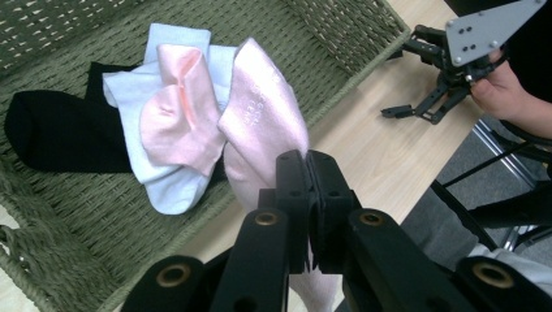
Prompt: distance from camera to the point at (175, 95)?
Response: Approx. 10.4 in.

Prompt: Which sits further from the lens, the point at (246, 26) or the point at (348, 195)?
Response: The point at (246, 26).

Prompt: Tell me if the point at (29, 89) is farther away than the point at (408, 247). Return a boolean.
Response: True

